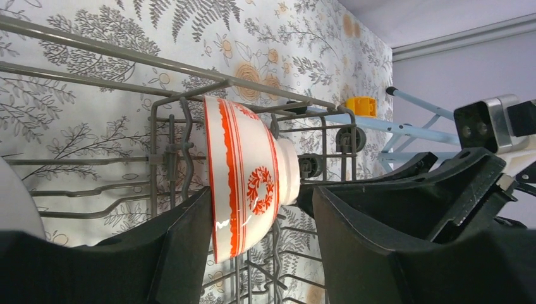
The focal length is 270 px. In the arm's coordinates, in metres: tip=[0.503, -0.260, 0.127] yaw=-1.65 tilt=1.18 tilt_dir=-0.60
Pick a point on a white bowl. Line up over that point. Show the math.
White bowl: at (253, 167)
Where the gripper would land: (255, 188)
Offset right in the image ≈ -0.001 m
Offset up in the image ≈ 0.012 m
Image right, in the arm's axes = (cos(yaw), sin(yaw)) = (cos(-1.65), sin(-1.65)) = (-0.079, -0.997)
Image up, in the arm's axes = (-sin(yaw), cos(yaw)) = (0.997, -0.079)
Move = offset right × image right + offset up × image up = -0.001 × (-0.079, -0.997) + 0.012 × (0.997, -0.079) = (0.012, 0.000) m
New position = tip + move = (0.503, -0.260) + (0.012, 0.000) = (0.515, -0.260) m
Distance to move = √(0.012² + 0.000²) = 0.012 m
Already lined up (within 0.02 m)? 0.012 < 0.02, so yes
